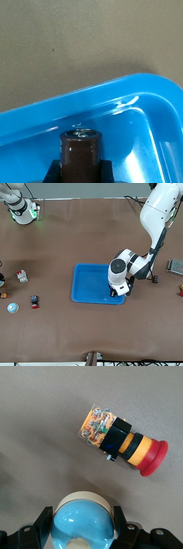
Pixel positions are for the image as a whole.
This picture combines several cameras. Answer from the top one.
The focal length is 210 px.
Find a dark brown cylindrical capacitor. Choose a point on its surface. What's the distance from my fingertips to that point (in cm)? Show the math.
Where the fingertips would meet: pixel (81, 179), depth ~ 16.4 cm
Dark brown cylindrical capacitor: pixel (80, 176), depth ~ 13.1 cm
Forward = object depth - fingertip depth = 13.1 - 16.4 = -3.3 cm
Right of the fingertips ~ 0.1 cm
Down from the fingertips ~ -1.5 cm
Straight-line distance = sqrt(forward**2 + right**2 + down**2) = sqrt((-3.3)**2 + 0.1**2 + (-1.5)**2) = 3.6 cm
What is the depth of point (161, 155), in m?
0.17
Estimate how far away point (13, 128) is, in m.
0.13
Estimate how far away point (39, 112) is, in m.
0.13
